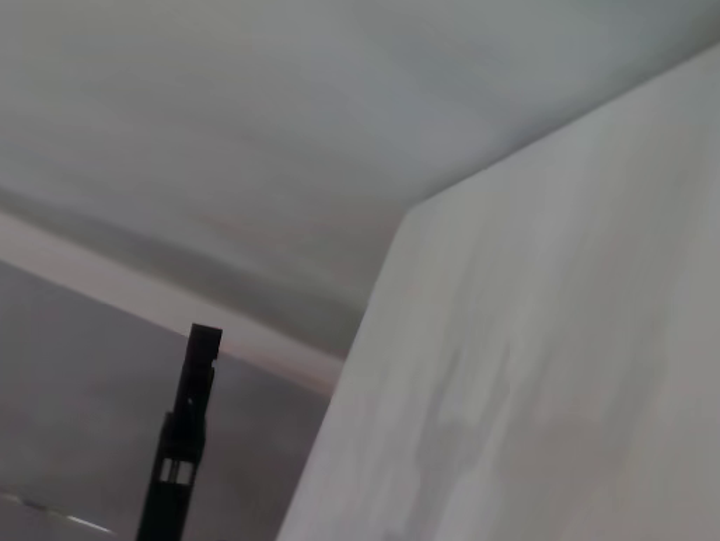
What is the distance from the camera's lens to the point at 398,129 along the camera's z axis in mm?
723

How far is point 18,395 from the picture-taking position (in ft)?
4.68

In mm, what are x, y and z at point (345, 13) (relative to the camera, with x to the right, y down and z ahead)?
(-10, -178, 593)

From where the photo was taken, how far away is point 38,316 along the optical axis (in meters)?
1.43

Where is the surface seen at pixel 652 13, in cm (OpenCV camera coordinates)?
(16.7, -14.7, 49.6)

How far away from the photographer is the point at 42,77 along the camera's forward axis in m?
0.86

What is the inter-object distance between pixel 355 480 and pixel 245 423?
0.84 m

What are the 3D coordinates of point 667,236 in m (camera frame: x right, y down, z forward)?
(0.157, -0.017, 0.441)

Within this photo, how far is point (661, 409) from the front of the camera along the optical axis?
1.276ft

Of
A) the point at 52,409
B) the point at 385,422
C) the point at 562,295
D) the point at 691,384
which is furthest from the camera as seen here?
the point at 52,409

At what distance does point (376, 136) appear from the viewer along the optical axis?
747 millimetres

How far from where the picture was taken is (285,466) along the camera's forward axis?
150.8 cm

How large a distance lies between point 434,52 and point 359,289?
595 millimetres

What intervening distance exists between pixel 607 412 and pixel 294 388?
112.6cm

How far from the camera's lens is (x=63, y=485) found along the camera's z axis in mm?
1443

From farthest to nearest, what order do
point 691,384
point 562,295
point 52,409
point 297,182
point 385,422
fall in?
point 52,409 > point 297,182 > point 385,422 > point 562,295 > point 691,384

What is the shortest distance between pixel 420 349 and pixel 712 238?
298 mm

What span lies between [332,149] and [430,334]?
22.6 cm

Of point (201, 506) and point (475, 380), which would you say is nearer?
point (475, 380)

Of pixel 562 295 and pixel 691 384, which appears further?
pixel 562 295

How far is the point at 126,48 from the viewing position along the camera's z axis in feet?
2.44

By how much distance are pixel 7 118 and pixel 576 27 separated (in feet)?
2.36

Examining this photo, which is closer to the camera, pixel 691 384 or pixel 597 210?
pixel 691 384
